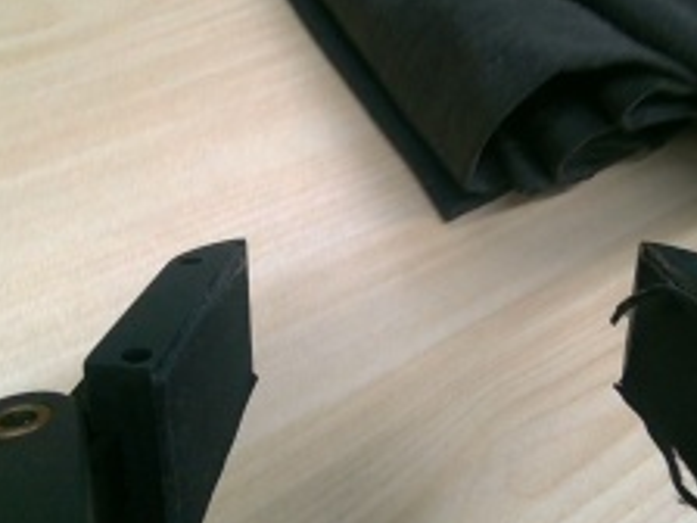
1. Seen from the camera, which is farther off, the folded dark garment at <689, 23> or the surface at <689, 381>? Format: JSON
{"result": "folded dark garment at <689, 23>"}
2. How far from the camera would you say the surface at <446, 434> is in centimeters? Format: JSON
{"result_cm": 14.1}
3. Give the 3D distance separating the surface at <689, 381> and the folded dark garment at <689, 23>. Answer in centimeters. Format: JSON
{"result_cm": 10.5}
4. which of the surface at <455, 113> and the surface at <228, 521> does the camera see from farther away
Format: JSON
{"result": "surface at <455, 113>"}
